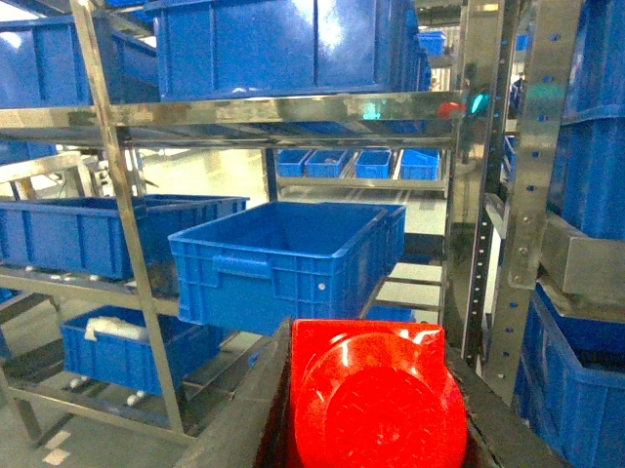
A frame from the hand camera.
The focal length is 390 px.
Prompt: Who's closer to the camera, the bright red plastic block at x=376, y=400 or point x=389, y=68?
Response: the bright red plastic block at x=376, y=400

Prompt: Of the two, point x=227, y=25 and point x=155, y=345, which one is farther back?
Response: point x=155, y=345

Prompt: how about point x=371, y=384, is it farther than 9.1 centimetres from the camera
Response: nope

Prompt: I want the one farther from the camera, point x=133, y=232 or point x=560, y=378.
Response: point x=133, y=232

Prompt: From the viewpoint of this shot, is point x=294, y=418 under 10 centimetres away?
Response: yep

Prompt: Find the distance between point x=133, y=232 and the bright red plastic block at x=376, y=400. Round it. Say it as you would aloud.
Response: eighty-seven centimetres

